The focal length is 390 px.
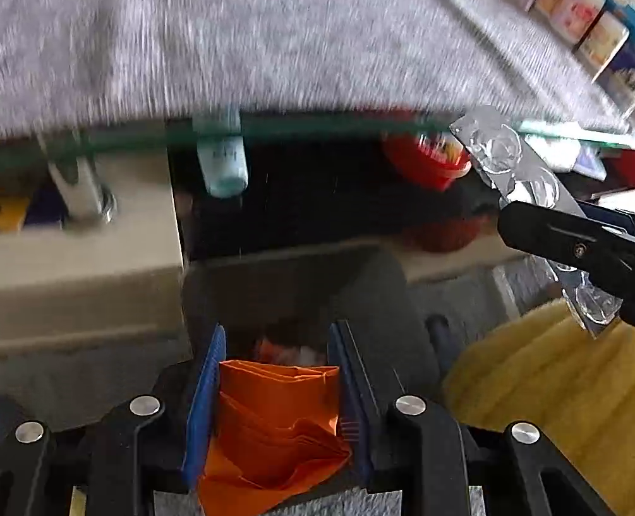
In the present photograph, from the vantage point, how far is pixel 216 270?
11.77 inches

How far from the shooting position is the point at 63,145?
137mm

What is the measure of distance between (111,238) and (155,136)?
0.556ft

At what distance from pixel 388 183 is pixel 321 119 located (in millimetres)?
240

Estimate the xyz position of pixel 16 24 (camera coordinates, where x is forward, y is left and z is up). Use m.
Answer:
(0.156, 0.187, 0.146)

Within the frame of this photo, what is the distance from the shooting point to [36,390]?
38.3 cm

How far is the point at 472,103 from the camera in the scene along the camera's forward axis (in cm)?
22.4

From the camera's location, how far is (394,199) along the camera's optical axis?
0.403m

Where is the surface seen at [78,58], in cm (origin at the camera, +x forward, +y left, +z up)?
(15.4, 12.2, 10.3)

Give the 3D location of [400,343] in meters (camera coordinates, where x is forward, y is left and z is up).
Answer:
(0.315, -0.069, -0.071)

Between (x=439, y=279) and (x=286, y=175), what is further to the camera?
(x=439, y=279)

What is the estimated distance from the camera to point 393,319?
323 millimetres

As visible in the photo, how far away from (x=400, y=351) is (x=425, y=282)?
1.014ft

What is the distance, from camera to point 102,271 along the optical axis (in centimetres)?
27.4

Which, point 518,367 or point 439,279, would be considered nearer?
point 518,367

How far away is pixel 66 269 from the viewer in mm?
263

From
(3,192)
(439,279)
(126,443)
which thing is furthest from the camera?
(439,279)

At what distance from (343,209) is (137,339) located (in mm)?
298

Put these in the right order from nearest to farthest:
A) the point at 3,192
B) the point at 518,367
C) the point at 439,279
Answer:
the point at 3,192 < the point at 518,367 < the point at 439,279

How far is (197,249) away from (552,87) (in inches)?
14.17

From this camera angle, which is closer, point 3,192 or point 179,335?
point 3,192

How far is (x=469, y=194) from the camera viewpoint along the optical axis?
44.8 centimetres

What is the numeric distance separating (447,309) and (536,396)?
1.003ft
